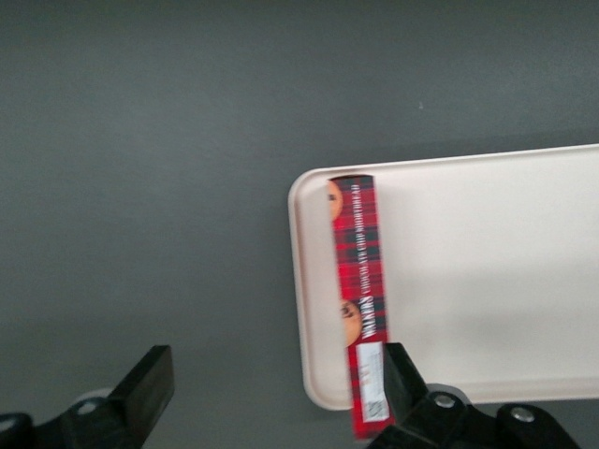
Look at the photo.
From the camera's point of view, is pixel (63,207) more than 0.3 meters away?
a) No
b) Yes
b
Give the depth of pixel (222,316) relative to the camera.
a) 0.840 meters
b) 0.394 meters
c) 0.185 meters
b
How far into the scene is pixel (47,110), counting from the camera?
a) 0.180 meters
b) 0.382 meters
b
